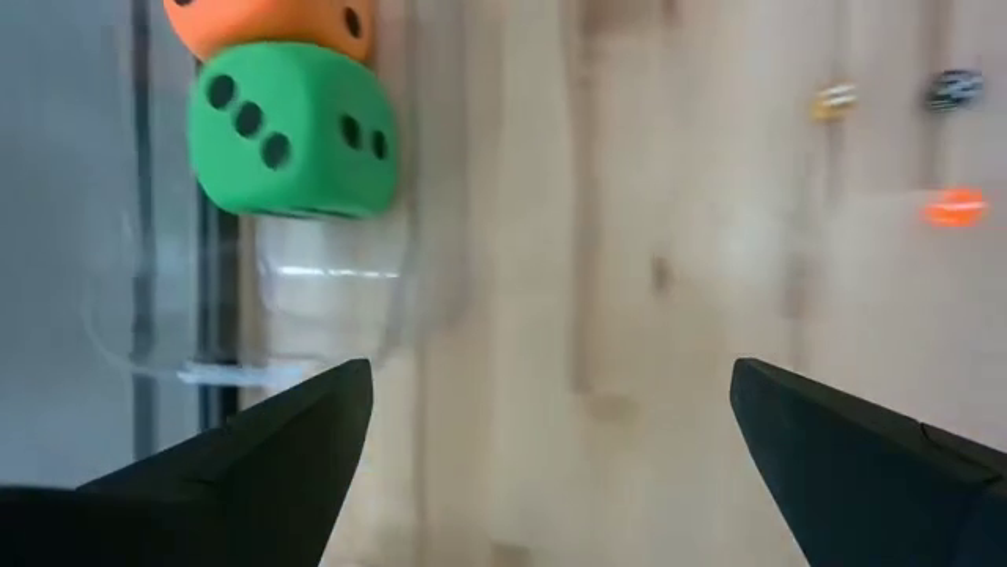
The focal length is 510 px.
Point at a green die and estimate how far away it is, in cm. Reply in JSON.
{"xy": [291, 118], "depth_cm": 23.6}
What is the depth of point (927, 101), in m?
0.238
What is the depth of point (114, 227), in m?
0.374
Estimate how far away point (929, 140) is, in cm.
24.0
